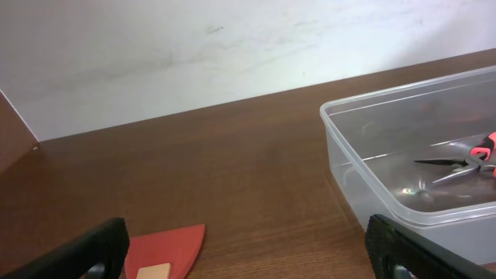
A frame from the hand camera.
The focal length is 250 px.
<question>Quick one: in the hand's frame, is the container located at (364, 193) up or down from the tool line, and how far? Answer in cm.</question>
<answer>7.7 cm down</answer>
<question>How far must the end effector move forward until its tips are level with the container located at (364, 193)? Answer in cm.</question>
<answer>12.0 cm</answer>
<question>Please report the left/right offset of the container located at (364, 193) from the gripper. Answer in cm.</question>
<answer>10.9 cm right</answer>
